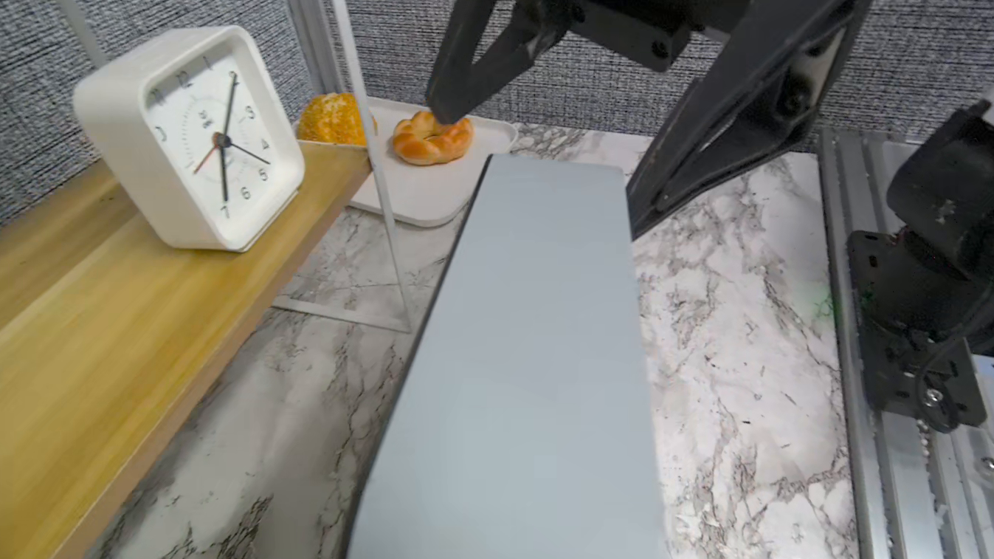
closest to cam between the small white rounded-square clock and the white tray?
small white rounded-square clock

From this photo, how wide is the small white rounded-square clock in m? Digits only.
0.093

